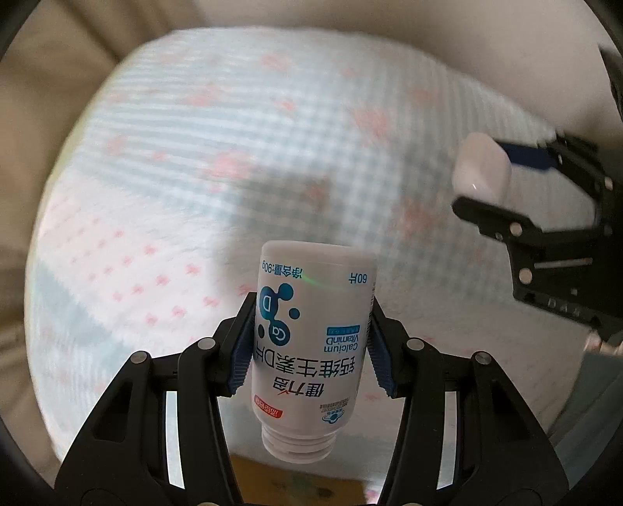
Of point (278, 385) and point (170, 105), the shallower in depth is point (278, 385).
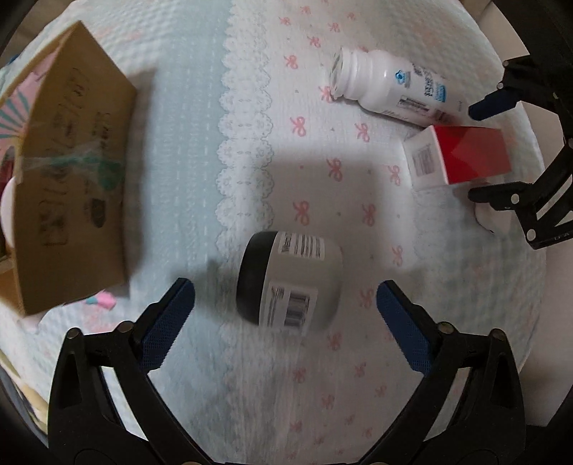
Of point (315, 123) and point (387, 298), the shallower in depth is point (387, 298).
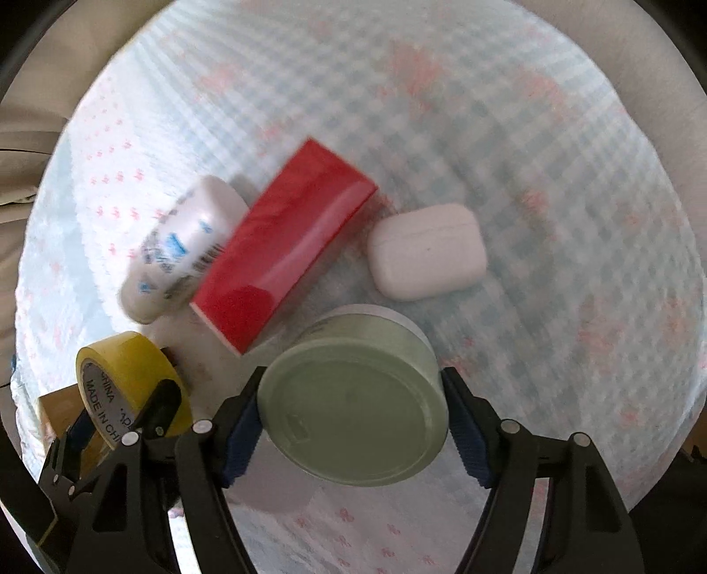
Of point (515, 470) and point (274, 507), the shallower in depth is point (515, 470).
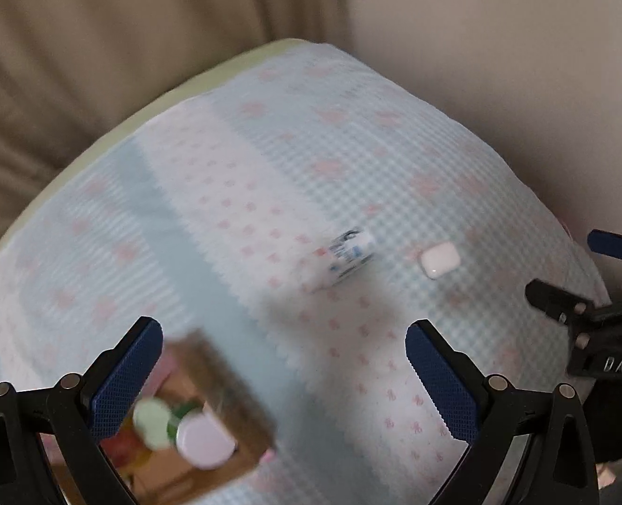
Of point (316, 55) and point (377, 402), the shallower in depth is point (377, 402).
